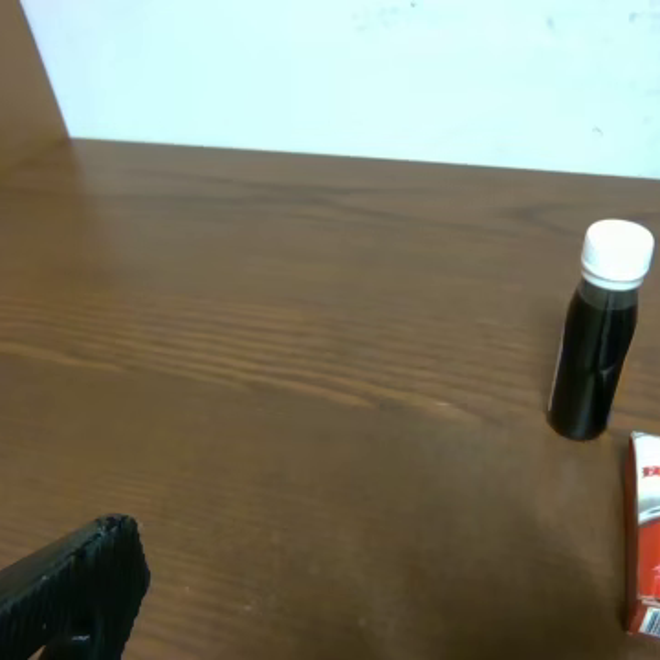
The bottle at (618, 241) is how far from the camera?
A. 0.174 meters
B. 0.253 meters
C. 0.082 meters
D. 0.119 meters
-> B. 0.253 meters
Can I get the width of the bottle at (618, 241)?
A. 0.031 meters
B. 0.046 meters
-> A. 0.031 meters
